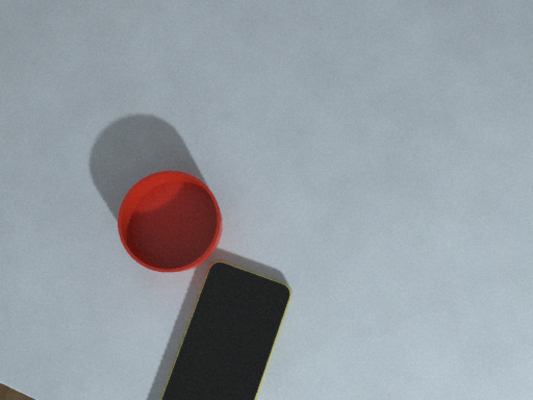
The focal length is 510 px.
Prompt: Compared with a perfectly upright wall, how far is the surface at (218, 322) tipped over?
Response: Roughly 90°

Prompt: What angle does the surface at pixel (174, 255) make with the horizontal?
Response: Roughly 0°

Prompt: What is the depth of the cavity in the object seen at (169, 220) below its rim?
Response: Roughly 3 centimeters

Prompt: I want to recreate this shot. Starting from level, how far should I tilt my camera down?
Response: Roughly 82°

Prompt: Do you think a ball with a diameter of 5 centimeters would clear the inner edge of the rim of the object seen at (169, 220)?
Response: Yes

